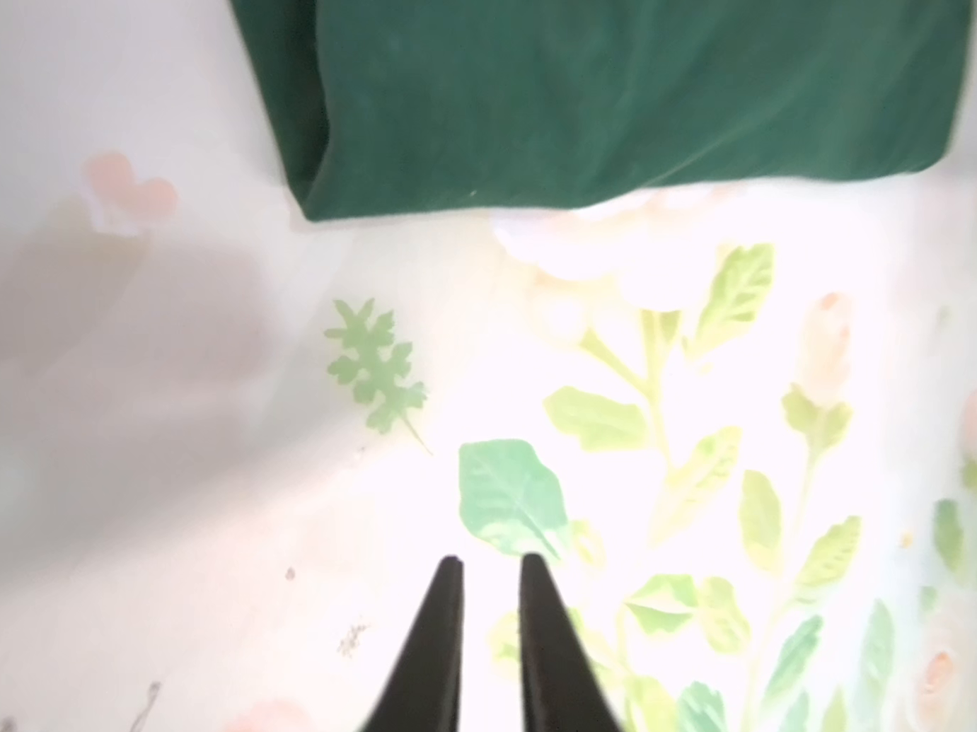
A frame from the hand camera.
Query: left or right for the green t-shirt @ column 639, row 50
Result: Right, that's it.
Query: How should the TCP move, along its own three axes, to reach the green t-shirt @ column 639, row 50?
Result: You'd move 39mm to the right, 89mm up and 83mm forward.
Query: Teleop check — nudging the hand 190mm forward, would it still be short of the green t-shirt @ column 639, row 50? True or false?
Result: False
